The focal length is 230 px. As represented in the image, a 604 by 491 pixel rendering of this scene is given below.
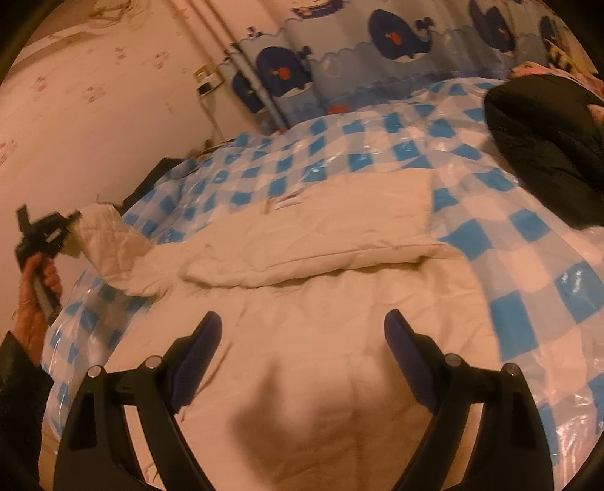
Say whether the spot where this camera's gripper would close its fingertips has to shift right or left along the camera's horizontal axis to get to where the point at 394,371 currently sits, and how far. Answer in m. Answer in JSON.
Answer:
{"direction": "right", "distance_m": 0.064}

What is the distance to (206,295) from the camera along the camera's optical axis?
0.333m

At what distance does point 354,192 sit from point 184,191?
594 millimetres

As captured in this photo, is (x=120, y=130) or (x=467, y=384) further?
(x=120, y=130)

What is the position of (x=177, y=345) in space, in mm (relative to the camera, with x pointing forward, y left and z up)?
(79, 51, -39)

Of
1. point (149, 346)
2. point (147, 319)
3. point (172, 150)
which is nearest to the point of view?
point (149, 346)

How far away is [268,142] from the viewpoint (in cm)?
78.1

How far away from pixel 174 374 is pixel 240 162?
74.0cm

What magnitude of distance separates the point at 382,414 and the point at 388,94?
90.5 cm

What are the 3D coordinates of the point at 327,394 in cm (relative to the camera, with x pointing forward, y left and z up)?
(14.7, -1.9, -10.5)

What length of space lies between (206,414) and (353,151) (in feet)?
1.807

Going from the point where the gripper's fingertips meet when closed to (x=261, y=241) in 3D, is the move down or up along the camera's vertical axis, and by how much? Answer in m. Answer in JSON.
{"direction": "up", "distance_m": 0.050}

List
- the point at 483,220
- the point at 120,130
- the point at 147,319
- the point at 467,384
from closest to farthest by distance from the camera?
the point at 467,384
the point at 483,220
the point at 147,319
the point at 120,130

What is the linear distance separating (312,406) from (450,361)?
0.379 ft

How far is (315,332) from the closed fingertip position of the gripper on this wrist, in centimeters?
7.0

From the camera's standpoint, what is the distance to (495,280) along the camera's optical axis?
0.530 ft

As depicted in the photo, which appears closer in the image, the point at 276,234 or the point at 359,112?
the point at 276,234

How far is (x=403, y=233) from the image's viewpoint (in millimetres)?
217

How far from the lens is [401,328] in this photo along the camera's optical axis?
93 millimetres

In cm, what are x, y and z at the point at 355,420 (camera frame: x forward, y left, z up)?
(12.3, -3.6, -11.5)

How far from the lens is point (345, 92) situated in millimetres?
692

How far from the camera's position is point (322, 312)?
7.99 inches

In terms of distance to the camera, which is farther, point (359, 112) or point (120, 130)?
point (120, 130)

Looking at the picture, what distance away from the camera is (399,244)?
21.1cm

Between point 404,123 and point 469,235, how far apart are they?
402 millimetres

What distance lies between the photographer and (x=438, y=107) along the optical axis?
40.1cm

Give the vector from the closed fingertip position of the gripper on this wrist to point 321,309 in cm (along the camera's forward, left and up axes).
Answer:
(7.6, -1.6, -1.6)
